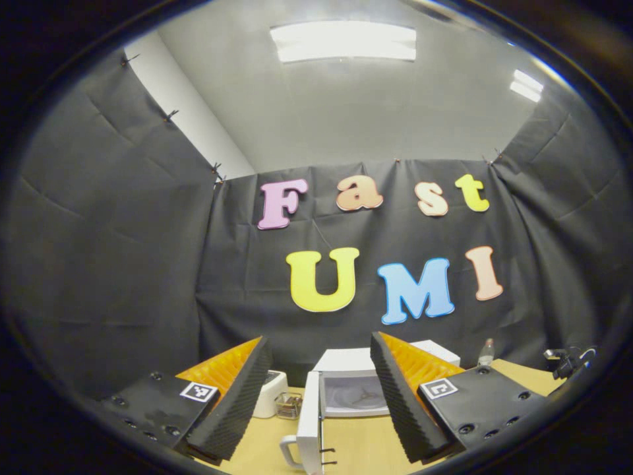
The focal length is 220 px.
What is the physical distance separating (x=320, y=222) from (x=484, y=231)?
3.103ft

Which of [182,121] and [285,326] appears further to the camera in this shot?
[182,121]

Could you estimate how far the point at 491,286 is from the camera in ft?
2.536

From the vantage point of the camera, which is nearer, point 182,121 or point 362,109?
point 182,121

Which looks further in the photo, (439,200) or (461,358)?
(439,200)

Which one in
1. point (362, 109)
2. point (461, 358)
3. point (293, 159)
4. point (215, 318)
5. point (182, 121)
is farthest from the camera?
point (293, 159)

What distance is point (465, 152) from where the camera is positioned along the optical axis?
232.2 centimetres

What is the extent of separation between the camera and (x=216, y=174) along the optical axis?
137.3cm

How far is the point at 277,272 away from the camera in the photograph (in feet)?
3.286

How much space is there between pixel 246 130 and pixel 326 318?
2.725m

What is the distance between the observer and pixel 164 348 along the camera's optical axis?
64.0 centimetres

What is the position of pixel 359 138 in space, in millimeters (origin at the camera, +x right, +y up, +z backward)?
(556, 1484, -2456)

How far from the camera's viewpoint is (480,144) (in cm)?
206.6

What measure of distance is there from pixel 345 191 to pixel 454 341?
1073mm

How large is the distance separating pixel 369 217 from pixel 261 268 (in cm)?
63.1

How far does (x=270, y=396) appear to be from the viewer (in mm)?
492

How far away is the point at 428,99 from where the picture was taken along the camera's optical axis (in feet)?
5.521

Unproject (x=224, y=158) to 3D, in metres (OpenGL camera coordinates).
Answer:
(-1.152, 1.125, -2.300)

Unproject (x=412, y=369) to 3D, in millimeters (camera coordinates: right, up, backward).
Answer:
(51, -80, -83)

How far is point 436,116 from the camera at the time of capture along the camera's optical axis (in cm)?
189.5

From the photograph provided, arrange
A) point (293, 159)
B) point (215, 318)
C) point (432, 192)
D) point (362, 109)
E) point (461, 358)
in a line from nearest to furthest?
1. point (461, 358)
2. point (215, 318)
3. point (432, 192)
4. point (362, 109)
5. point (293, 159)

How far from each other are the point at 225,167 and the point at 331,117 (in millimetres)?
1478

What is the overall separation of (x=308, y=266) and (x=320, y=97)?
85.54 inches
